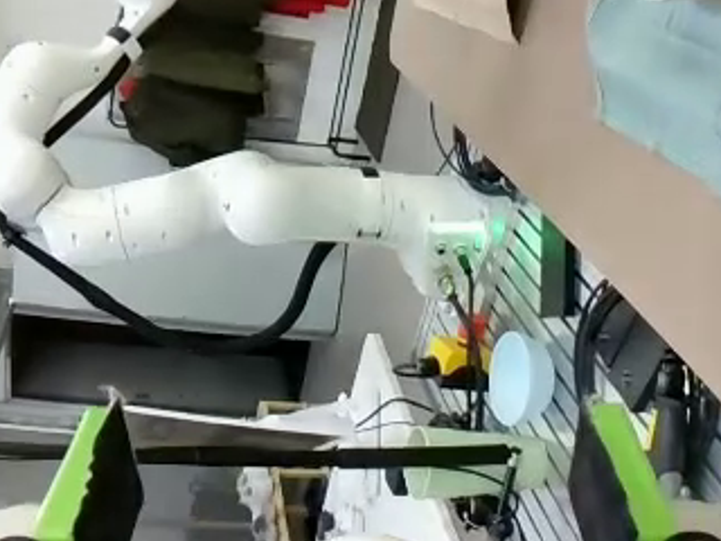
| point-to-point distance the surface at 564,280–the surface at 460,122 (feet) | 0.7 |
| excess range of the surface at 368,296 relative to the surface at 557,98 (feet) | 11.7 |
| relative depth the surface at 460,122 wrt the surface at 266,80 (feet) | -11.5 |
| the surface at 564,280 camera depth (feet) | 3.1 |
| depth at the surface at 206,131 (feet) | 13.4 |
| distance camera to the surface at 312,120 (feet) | 15.1 |
